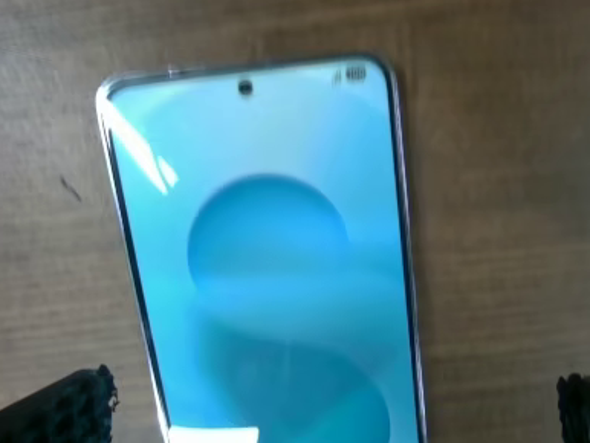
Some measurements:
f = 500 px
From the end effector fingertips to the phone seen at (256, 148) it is 0.06 metres.
